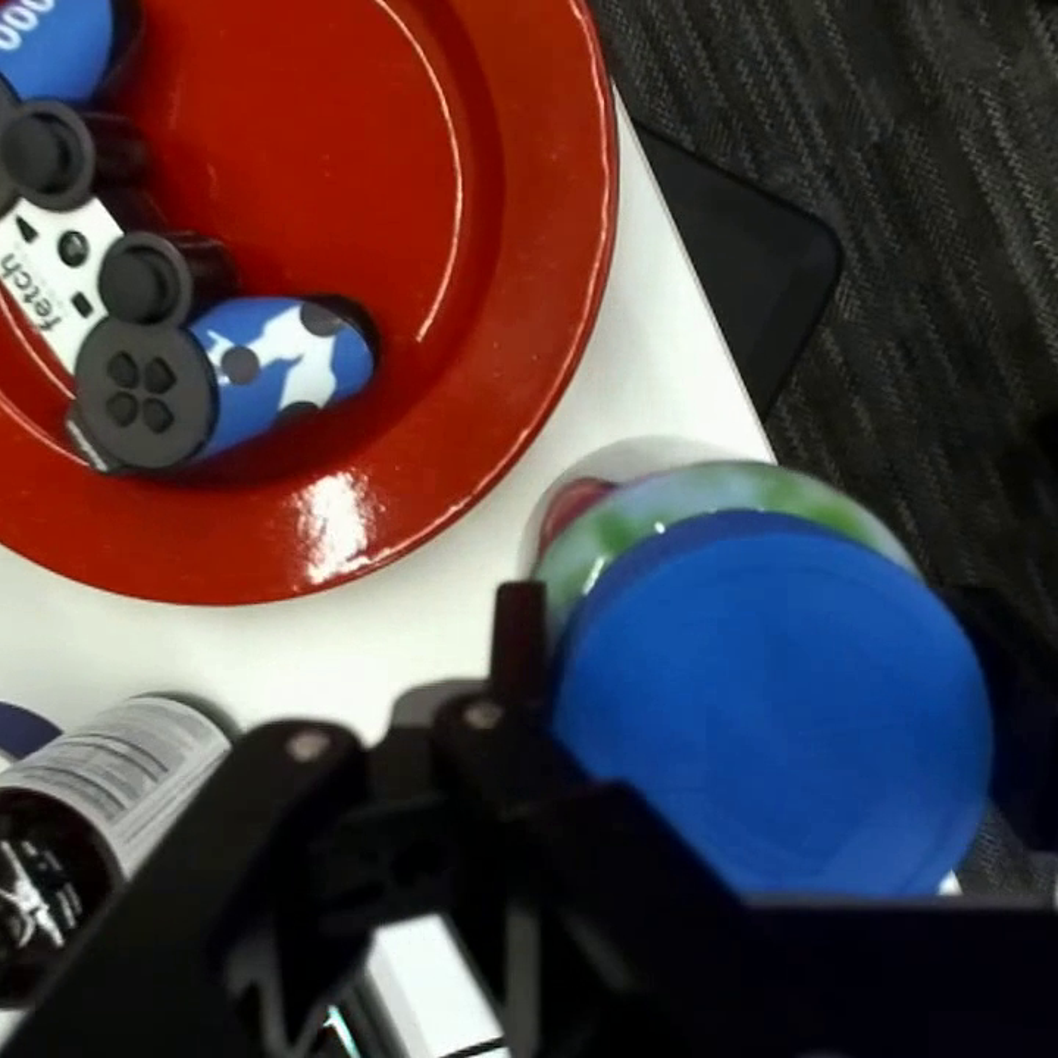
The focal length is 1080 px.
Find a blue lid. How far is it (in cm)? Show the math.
Location: (770, 678)
Edge pixels: (614, 563), (967, 847)
Span in the image = √((967 − 614)² + (847 − 563)²) = 453 px
Actual span ≈ 5.9 cm
Depth = focal length × actual span ÷ span in the image = 1080 × 5.9 ÷ 453 = 14.1 cm
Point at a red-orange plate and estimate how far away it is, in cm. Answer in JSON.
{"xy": [379, 130], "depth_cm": 33.0}
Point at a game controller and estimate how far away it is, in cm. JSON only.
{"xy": [203, 365], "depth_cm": 29.9}
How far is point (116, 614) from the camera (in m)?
0.370
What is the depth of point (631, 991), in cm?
7.9
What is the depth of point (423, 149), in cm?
32.8
